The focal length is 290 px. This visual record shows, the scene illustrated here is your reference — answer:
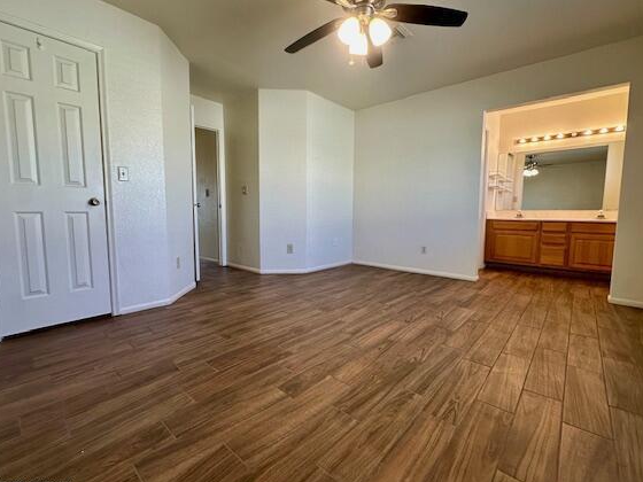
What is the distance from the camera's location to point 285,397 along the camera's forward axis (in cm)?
144

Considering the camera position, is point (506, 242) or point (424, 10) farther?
point (506, 242)

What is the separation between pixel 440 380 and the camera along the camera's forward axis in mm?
1585

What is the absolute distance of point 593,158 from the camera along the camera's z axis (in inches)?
161

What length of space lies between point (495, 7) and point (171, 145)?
2.98 meters

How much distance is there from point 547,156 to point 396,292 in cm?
350

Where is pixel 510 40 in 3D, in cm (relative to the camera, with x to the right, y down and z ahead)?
(173, -183, 263)

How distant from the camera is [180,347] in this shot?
1.95m

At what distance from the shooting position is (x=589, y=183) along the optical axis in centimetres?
420

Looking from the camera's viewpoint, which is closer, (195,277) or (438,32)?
(438,32)

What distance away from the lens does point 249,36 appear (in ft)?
8.66

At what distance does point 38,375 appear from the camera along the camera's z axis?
162 cm

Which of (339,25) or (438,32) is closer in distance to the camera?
(339,25)

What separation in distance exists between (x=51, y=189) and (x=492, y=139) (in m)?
5.25

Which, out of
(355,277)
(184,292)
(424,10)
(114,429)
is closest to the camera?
(114,429)

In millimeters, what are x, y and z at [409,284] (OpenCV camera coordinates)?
(1083, 529, 3580)

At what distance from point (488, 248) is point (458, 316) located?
260 cm

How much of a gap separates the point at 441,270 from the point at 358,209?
5.29ft

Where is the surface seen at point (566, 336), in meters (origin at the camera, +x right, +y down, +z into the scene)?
(1.79, 0.70, 2.12)

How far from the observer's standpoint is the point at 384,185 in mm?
4462

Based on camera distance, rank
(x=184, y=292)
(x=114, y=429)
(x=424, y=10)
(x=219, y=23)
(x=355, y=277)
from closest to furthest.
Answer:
(x=114, y=429) < (x=424, y=10) < (x=219, y=23) < (x=184, y=292) < (x=355, y=277)

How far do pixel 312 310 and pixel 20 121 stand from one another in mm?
2532

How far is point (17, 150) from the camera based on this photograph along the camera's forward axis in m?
1.99
